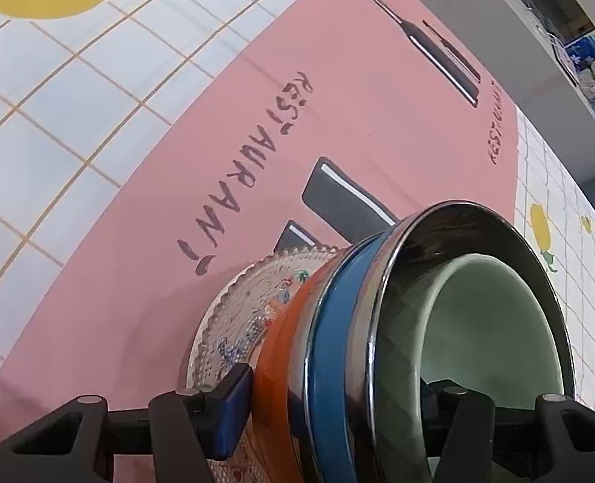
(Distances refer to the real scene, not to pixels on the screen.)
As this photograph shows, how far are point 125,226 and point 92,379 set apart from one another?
0.070 m

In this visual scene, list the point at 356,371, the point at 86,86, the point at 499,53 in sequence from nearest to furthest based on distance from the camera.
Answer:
the point at 356,371 < the point at 86,86 < the point at 499,53

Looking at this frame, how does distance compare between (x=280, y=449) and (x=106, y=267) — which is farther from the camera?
(x=106, y=267)

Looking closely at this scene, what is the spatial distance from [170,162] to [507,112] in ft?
1.453

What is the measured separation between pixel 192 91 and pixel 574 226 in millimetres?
512

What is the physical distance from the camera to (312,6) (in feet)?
1.112

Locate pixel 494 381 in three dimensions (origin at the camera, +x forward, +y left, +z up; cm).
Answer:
(16.1, -7.9, -5.6)

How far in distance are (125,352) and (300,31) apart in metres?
0.261

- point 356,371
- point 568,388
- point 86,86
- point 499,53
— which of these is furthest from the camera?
point 499,53

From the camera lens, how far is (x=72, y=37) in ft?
0.679

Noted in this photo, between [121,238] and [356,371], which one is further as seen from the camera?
[121,238]

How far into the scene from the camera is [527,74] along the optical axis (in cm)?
134.0

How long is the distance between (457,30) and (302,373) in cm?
152.5

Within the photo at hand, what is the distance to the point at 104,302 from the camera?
17.6cm

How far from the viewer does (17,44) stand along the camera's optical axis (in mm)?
187

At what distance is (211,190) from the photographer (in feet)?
0.742

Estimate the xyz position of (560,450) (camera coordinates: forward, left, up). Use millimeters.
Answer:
(65, -47, -38)

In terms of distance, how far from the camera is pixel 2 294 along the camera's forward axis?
15.1 centimetres

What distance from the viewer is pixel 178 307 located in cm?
19.5

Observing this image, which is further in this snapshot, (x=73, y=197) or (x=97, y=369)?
(x=73, y=197)

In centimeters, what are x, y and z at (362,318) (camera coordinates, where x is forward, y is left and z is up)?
(10.4, -1.5, -1.8)

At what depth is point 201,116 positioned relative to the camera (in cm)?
23.8

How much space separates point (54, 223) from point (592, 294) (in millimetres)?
584
